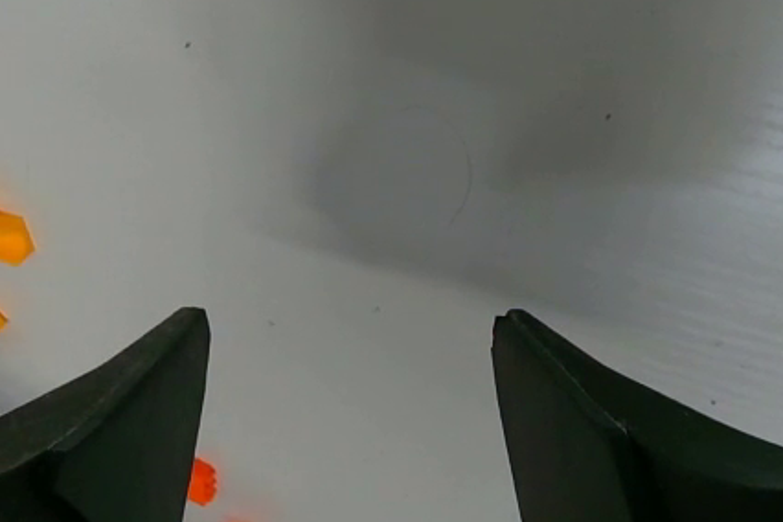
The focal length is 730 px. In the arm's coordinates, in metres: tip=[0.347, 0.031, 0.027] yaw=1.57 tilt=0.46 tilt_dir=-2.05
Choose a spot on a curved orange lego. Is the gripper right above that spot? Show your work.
Curved orange lego: at (0, 234)
Spot straight below the gripper: (420, 206)
Gap right in the picture ≈ -0.153 m
Gap up in the picture ≈ -0.052 m
Picture right, in the arm's axes = (cos(yaw), sin(yaw)) = (cos(1.57), sin(1.57)) = (0.001, 1.000)
Picture up, in the arm's axes = (-sin(yaw), cos(yaw)) = (-1.000, 0.001)
Move = gap right * picture right + gap up * picture up = -0.153 * (0.001, 1.000) + (-0.052) * (-1.000, 0.001) = (0.052, -0.153) m
New position = tip + move = (0.347, 0.031) + (0.052, -0.153) = (0.399, -0.122) m
Distance to move = sqrt(0.052^2 + (-0.153)^2) = 0.162 m
Lined up (within 0.02 m)? 0.162 >= 0.02, so no
